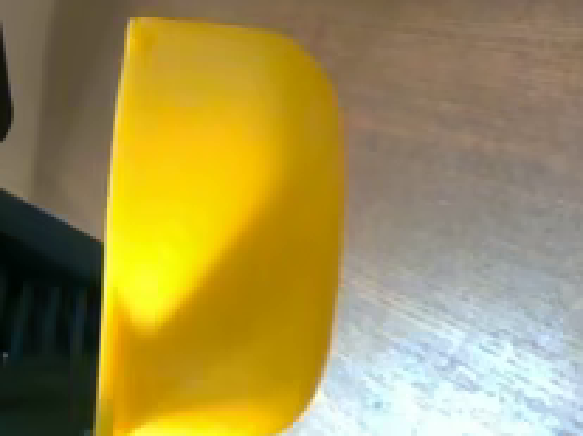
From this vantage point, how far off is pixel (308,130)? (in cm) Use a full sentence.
Measured from the camera, pixel (308,130) is 12.3 centimeters away.
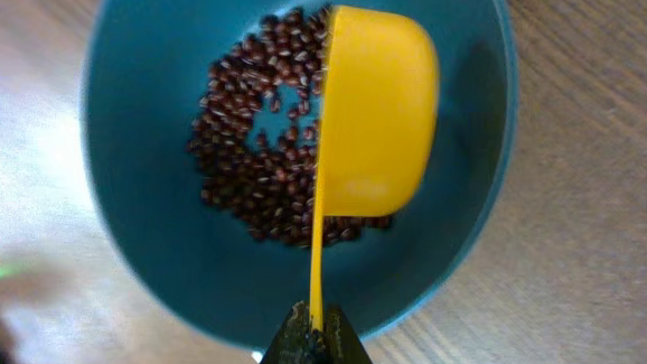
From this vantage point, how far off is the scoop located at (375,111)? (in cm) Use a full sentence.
Measured from the camera, the scoop located at (375,111) is 11.6 centimeters away.
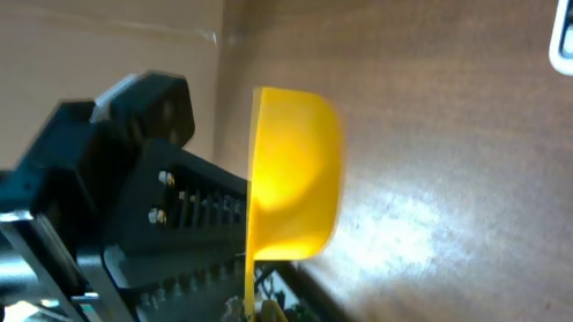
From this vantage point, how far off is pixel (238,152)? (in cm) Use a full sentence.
Measured from the camera, pixel (238,152) is 72.0 centimeters away.
